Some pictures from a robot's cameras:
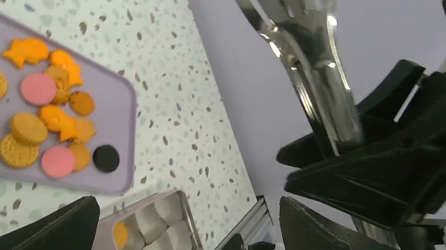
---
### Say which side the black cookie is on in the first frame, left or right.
left

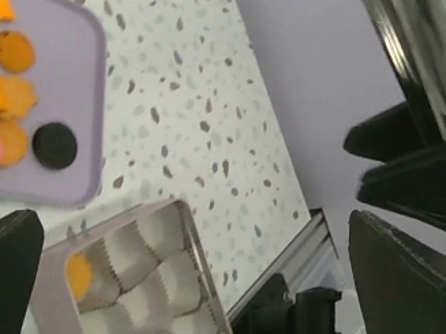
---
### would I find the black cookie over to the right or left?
left

